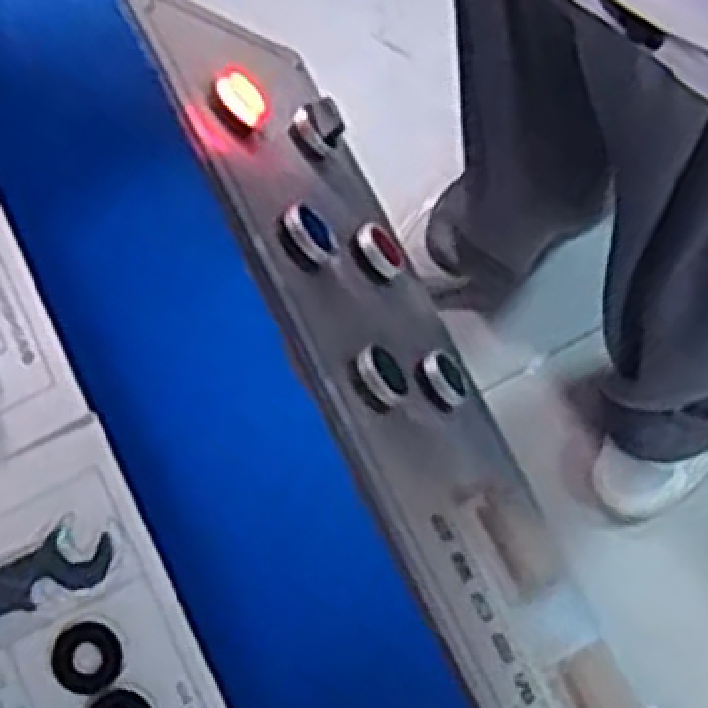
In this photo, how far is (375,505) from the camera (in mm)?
533

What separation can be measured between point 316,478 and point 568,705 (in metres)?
0.149

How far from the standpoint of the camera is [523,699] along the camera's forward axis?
1.716 feet

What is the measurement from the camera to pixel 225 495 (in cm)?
50.1

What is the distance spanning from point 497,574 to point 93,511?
0.629 ft

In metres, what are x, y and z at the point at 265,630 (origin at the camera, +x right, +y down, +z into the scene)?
(-0.033, 0.103, 0.476)

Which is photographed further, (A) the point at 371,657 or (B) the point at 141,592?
(A) the point at 371,657

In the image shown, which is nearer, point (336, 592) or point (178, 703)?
point (178, 703)

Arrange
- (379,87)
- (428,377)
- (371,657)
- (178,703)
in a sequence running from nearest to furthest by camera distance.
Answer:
(178,703)
(371,657)
(428,377)
(379,87)

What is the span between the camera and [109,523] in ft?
1.466

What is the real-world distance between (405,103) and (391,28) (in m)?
0.098

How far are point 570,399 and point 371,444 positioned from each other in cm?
88.1

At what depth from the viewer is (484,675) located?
51.6cm

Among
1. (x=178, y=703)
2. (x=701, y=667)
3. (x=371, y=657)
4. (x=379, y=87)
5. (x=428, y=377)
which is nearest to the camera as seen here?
(x=178, y=703)

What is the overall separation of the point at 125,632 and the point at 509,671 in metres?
0.173

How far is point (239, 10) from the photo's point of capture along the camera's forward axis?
1.594 meters

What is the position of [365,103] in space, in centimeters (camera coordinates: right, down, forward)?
(1.5, -29.7, 154.9)

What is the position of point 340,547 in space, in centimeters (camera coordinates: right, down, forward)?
(-0.6, 7.8, 51.4)

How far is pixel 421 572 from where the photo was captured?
1.734ft

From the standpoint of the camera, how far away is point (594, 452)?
1392 millimetres

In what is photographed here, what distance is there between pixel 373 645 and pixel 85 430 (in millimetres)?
139

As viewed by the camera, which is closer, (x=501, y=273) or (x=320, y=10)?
(x=501, y=273)

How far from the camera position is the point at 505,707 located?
1.686 ft
